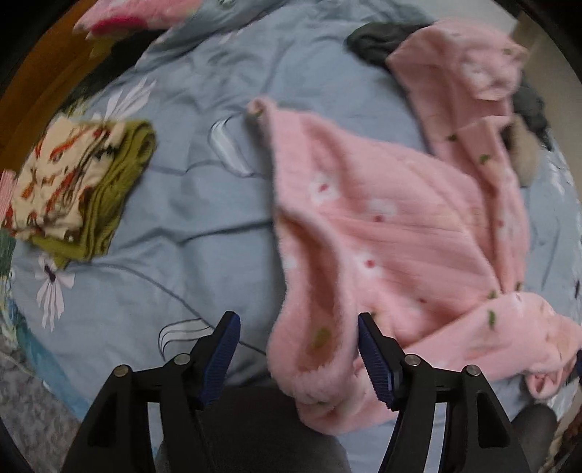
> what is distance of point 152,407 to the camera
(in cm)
15.4
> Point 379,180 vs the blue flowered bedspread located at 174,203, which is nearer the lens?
point 379,180
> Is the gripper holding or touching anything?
It isn't clearly gripping anything, but the right finger looks to be up against the pink cloth.
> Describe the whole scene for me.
A crumpled pink patterned cloth, which looks like a garment, lies on a blue-grey sheet printed with flowers. Folded cream-and-red patterned fabric and an olive green cloth sit on the left, and some dark grey fabric is near the top right. Black gripper fingers reach in from the bottom.
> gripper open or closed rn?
Open
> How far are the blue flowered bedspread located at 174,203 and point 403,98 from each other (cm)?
33.0
